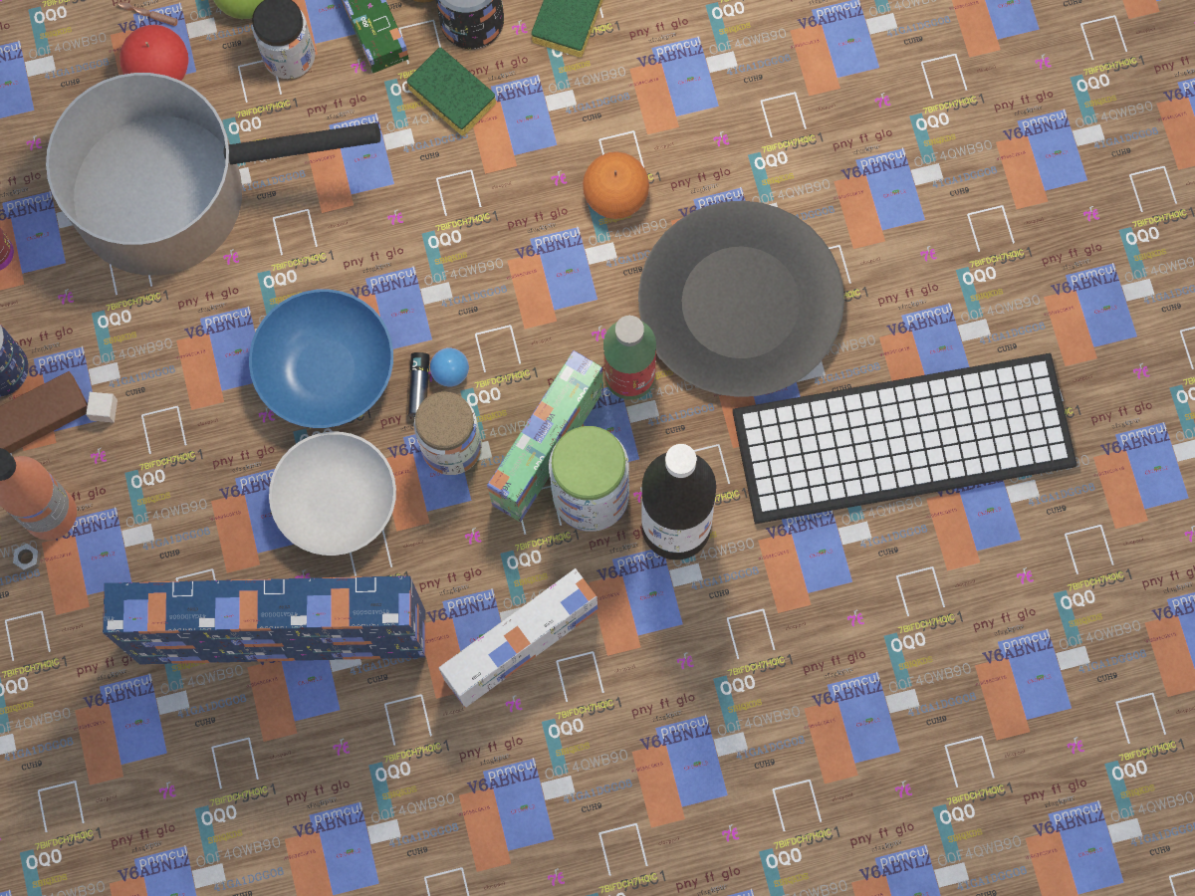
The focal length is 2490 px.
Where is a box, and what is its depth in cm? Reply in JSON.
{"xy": [520, 638], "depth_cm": 260.9}
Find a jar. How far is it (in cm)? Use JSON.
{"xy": [283, 38], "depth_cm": 275.9}
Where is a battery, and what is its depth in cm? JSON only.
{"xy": [417, 381], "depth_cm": 274.6}
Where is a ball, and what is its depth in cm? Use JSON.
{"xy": [449, 367], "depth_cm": 272.8}
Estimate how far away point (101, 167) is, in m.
2.832
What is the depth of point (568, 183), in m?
2.823
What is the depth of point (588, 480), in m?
2.580
